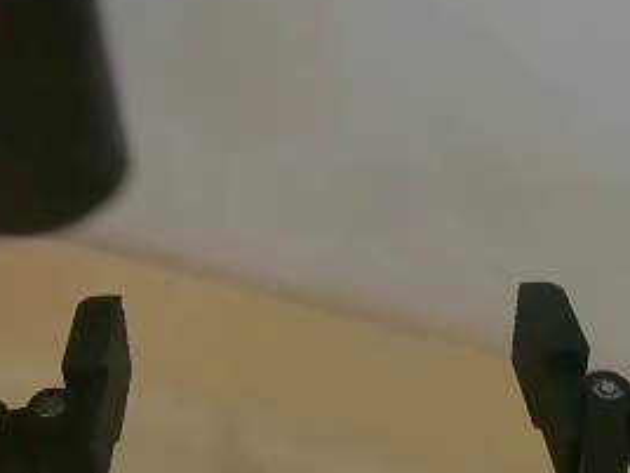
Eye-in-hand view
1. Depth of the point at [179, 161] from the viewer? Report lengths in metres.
The camera is 0.381 metres from the point at [179, 161].
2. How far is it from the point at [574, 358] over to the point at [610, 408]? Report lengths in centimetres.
Somewhere around 1.2 centimetres.
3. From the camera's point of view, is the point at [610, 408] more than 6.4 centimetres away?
yes
